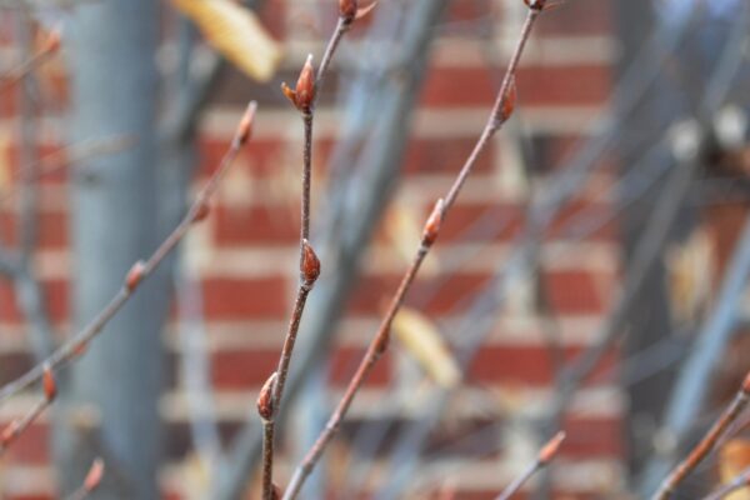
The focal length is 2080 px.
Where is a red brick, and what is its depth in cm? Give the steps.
Position in the image: (529, 86)
Endpoints: (424, 91), (609, 84)
Size in pixels = sqrt((609 - 424)**2 + (91 - 84)**2) = 185 px
Real size ~ 19.5 cm
Depth = focal length * real size / size in pixels = 2080 * 19.5 / 185 = 219.2 cm
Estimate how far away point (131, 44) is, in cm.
160.5
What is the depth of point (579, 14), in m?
2.180
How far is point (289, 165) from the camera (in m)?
2.136
